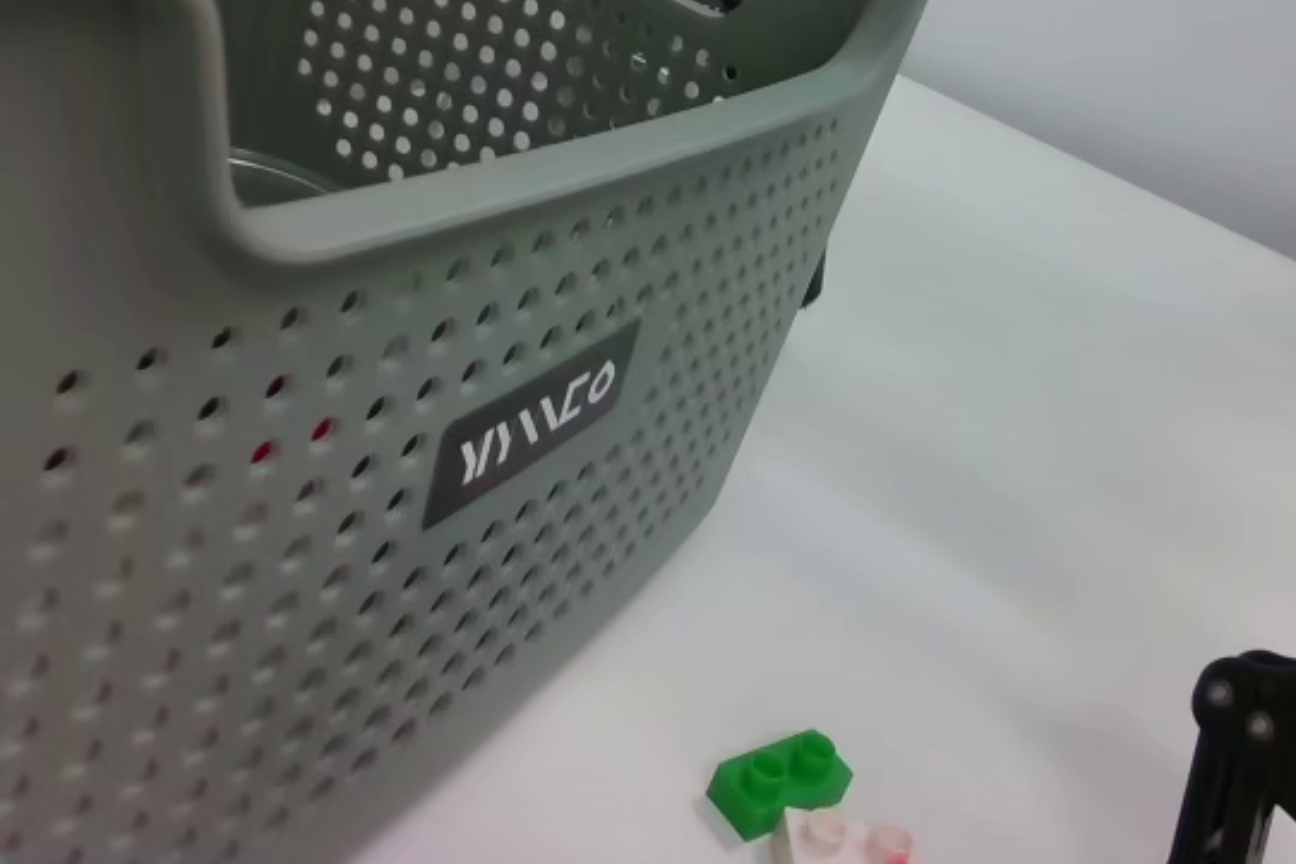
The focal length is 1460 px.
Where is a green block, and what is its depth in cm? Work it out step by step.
Pixel: (793, 774)
Edges: (719, 809), (837, 756)
Apparent size = √((837 - 719)² + (809 - 756)²) = 129 px
Physical size ≈ 3.1 cm
Distance = focal length · physical size / apparent size = 1460 · 3.1 / 129 = 35.1 cm
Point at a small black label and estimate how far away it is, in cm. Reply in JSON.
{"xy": [510, 433], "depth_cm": 24.6}
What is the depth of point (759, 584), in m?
0.407
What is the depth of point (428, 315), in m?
0.206
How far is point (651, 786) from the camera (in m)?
0.327
